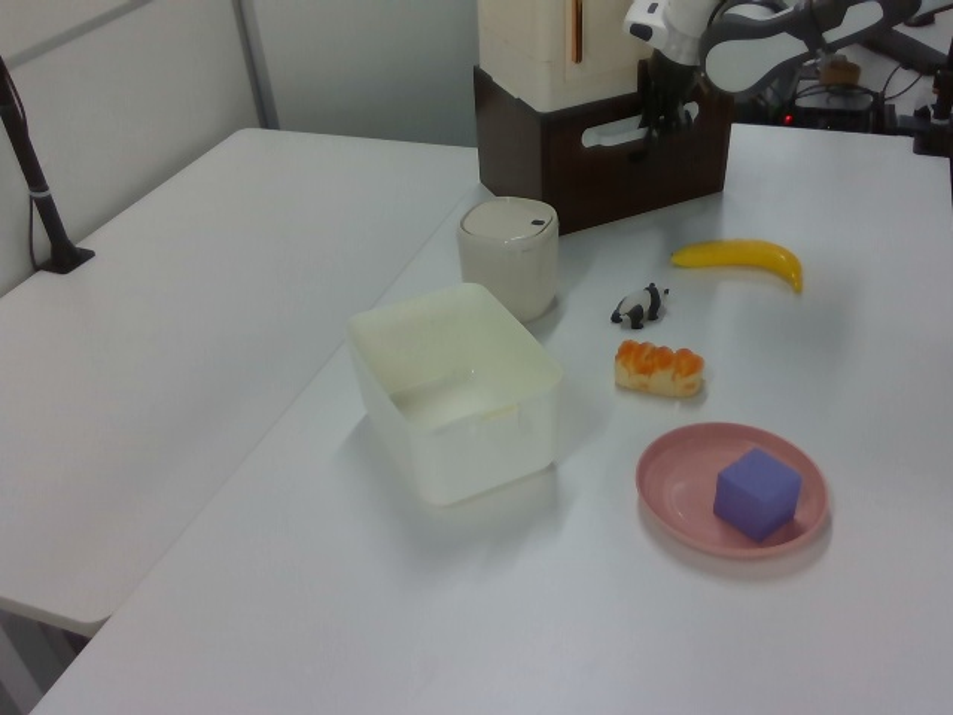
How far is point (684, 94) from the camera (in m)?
1.287
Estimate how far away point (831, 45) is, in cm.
101.7
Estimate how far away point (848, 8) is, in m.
0.981
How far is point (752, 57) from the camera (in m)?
1.062
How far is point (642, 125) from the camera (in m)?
1.408
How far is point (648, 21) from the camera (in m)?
1.212
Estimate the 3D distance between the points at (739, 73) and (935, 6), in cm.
21.3
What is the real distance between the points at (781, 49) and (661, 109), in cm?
29.7
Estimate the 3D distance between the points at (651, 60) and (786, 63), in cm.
25.8
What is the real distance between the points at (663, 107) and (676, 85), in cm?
5.8
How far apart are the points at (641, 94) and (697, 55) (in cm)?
16.6
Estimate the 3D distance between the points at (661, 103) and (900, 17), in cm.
39.5
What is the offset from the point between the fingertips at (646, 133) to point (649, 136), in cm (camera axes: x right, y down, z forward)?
0.1, 1.0, -2.1
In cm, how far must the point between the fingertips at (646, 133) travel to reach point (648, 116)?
2.6
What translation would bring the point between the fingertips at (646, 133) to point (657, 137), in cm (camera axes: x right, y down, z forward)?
1.1, 1.3, -2.3
